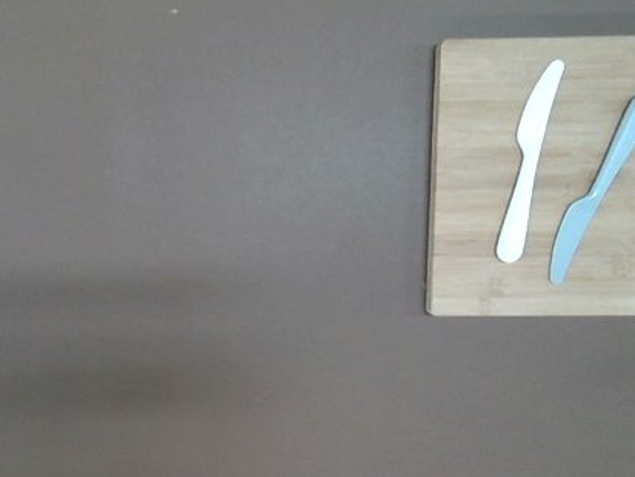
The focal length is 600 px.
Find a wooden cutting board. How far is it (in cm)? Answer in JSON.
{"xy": [574, 179], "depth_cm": 51.6}
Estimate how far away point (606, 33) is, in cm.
50.8
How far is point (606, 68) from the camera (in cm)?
50.2
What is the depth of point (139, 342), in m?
0.563
